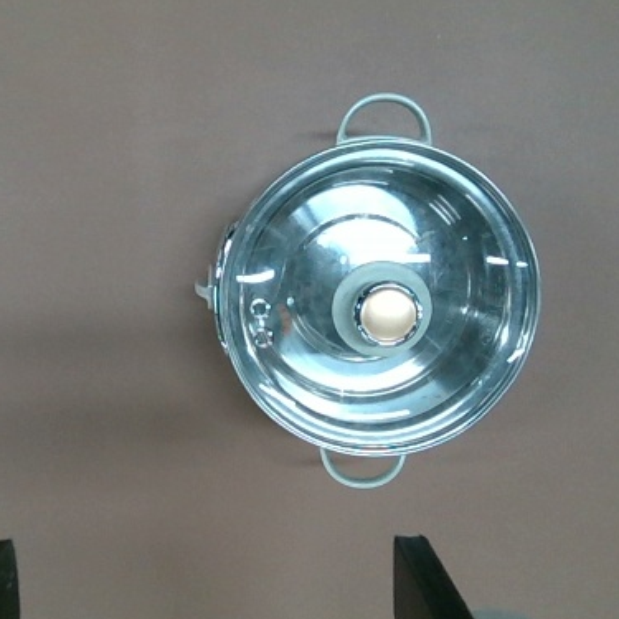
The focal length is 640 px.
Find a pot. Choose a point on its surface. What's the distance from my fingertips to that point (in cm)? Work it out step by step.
Where the fingertips would meet: pixel (206, 548), depth ≈ 16.4 cm
Pot: pixel (370, 292), depth ≈ 43.8 cm
Ahead = object depth − fingertip depth = 43.8 − 16.4 = 27.4 cm
Right of the fingertips ≈ 9.4 cm
Down from the fingertips ≈ -7.6 cm
Total distance = √(ahead² + right² + down²) = √(27.4² + 9.4² + (-7.6)²) = 29.9 cm
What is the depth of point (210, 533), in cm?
65.8
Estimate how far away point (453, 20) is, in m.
0.57
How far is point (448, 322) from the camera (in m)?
0.56
